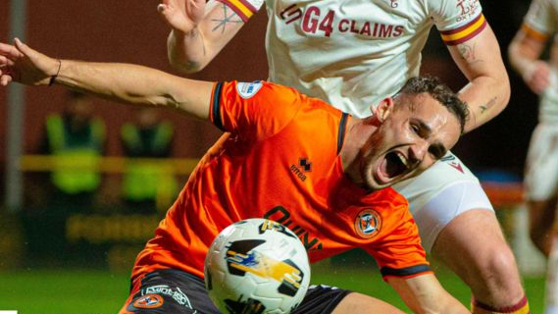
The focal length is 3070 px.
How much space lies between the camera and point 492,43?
11719mm

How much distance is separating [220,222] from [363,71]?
1.88 m

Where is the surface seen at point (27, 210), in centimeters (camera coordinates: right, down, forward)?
(-225, 48, 2755)

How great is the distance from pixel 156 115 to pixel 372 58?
65.1ft

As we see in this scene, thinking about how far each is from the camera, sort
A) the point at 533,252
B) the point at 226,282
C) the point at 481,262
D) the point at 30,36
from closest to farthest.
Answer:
the point at 226,282, the point at 481,262, the point at 533,252, the point at 30,36

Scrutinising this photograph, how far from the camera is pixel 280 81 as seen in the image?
11.9 metres

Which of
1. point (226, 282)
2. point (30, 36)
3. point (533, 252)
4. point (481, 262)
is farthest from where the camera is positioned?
point (30, 36)

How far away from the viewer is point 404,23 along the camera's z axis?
37.8ft

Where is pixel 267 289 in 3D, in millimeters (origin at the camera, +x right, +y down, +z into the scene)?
(-36, 405, 9356)

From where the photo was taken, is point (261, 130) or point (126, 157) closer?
point (261, 130)

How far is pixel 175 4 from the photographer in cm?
1015

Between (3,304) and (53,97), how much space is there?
14.7 meters

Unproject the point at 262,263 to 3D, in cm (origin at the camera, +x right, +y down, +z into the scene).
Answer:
(-5, 32, 925)

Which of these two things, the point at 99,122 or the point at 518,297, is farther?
the point at 99,122

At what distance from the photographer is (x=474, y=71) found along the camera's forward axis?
38.3 feet

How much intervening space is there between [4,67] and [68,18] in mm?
26729

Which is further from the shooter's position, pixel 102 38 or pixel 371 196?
pixel 102 38

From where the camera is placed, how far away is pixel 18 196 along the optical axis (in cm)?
2949

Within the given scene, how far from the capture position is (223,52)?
3711 centimetres

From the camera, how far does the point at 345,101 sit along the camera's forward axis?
11.8 m

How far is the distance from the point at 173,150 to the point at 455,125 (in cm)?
2644

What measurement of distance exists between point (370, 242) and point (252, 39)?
25642mm

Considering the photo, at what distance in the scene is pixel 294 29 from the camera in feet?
37.9
